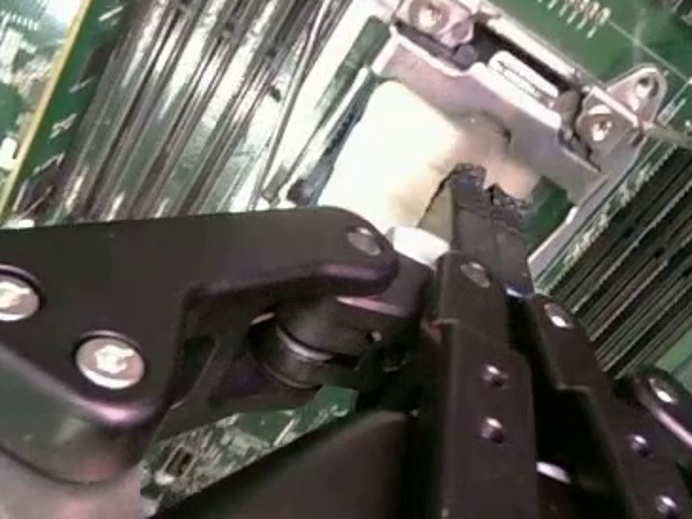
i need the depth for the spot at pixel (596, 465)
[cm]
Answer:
8.8 cm
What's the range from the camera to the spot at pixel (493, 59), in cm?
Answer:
16.0 cm
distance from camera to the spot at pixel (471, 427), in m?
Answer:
0.080 m
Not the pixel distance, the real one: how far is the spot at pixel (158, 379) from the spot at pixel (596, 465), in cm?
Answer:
5.2 cm
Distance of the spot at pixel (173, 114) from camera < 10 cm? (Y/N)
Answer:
N
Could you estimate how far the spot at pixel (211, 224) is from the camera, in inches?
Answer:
3.9 in
